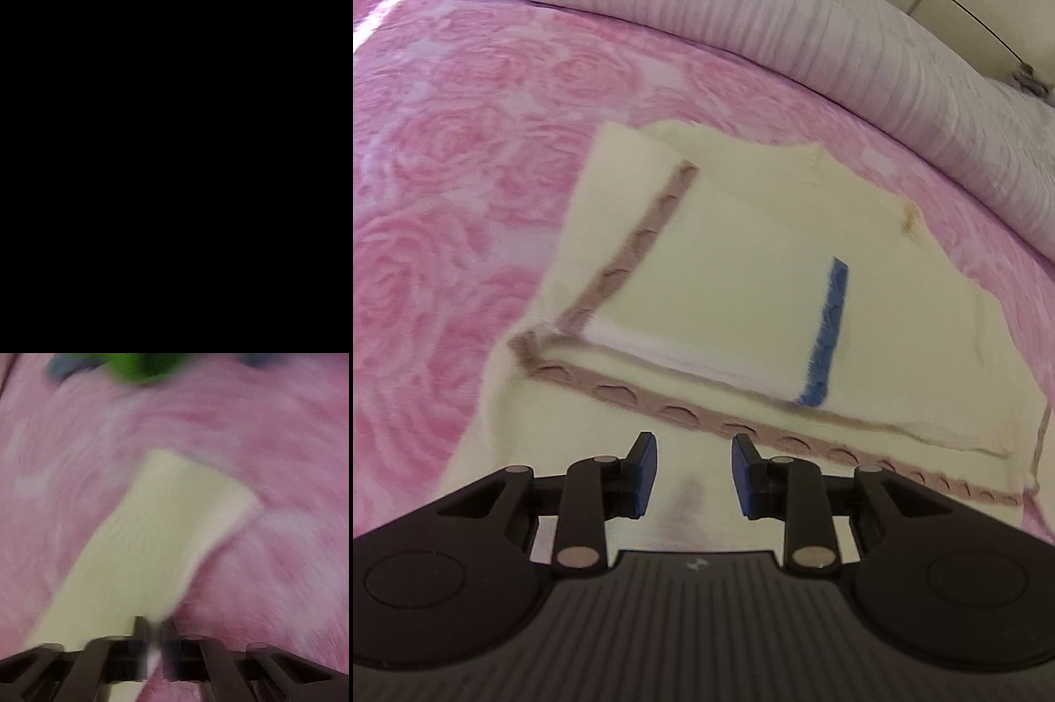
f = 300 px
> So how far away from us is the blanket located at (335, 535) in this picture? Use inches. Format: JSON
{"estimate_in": 4.5}
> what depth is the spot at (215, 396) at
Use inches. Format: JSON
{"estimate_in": 6.8}
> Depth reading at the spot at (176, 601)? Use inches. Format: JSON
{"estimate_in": 5.2}
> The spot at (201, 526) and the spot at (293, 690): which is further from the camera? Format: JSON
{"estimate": "spot at (201, 526)"}
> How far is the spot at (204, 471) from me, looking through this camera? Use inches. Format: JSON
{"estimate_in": 6.2}
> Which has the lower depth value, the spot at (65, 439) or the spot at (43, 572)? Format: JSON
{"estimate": "spot at (43, 572)"}
